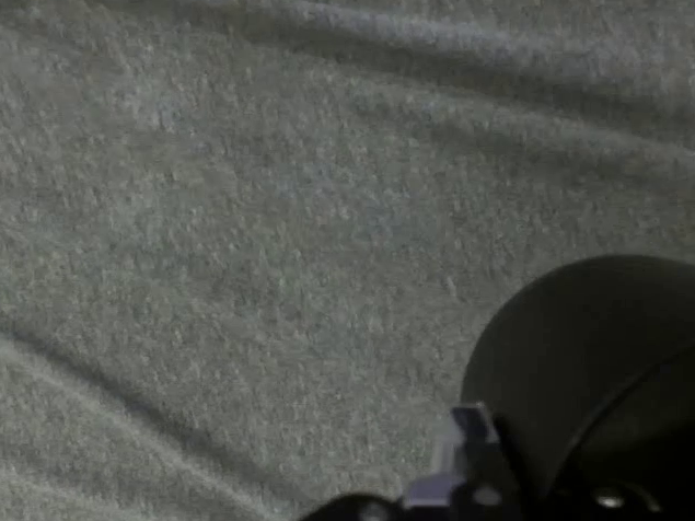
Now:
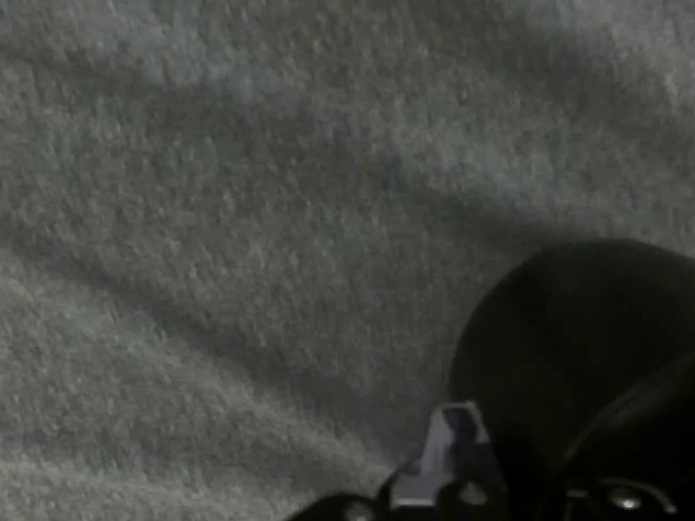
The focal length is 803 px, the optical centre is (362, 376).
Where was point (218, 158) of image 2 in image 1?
[173, 307]
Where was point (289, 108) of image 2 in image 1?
[216, 279]
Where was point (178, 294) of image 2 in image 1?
[147, 389]
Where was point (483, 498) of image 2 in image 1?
on the gripper
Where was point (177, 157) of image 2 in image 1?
[149, 305]
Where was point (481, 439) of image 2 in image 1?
on the gripper
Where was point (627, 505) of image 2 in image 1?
on the gripper
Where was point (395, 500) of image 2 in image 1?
on the gripper
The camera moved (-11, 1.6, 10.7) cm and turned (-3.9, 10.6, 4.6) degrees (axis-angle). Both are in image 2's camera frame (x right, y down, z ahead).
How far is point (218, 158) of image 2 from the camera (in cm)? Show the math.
Match in image 1: (173, 307)
Lens distortion: small
Without the rotation = (173, 307) rotated by (3.9, -10.6, -4.6) degrees = (-3, 268)
Shift in x = -3 - 218 = -221 px
Pixels from centre = -3 - 362 = -365 px
Depth = (focal length * move right - pixels from centre * move ahead) / shift = (803 * (-11) - (-365) * 10.7) / (-221) = (-8833 - (-3905.5)) / (-221) = -4927.5 / (-221) = 22.3 cm
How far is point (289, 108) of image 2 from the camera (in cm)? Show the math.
Match in image 1: (216, 279)
Lens distortion: small
Without the rotation = (216, 279) rotated by (3.9, -10.6, -4.6) degrees = (43, 235)
Shift in x = 43 - 289 = -246 px
Pixels from centre = 43 - 362 = -319 px
Depth = (focal length * move right - pixels from centre * move ahead) / shift = (803 * (-11) - (-319) * 10.7) / (-246) = (-8833 - (-3413.3)) / (-246) = -5419.7 / (-246) = 22.0 cm
